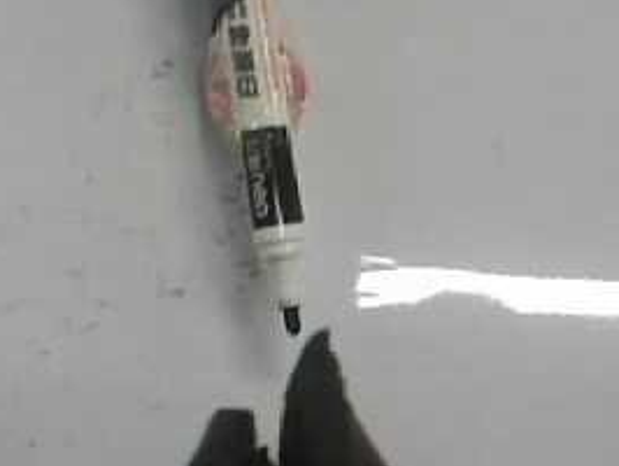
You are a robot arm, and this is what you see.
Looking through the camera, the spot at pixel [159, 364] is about 33 centimeters away.
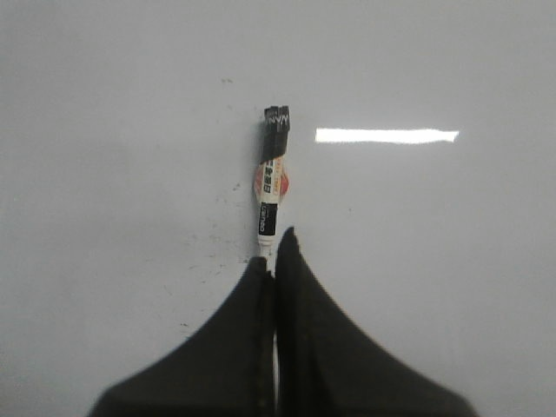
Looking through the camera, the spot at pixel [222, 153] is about 37 centimeters away.
